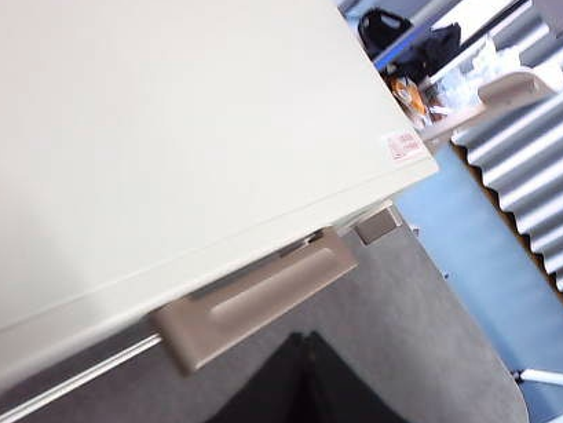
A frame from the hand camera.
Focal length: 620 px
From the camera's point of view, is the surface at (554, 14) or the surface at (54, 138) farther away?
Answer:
the surface at (554, 14)
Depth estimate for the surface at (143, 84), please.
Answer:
10.6 in
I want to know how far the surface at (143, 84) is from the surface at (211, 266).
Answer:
3.4 in
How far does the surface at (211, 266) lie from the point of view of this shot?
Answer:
9.5 in
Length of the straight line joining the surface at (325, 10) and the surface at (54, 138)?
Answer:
10.6 in
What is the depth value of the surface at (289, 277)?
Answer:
11.5 in
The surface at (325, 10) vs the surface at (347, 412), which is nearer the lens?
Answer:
the surface at (347, 412)
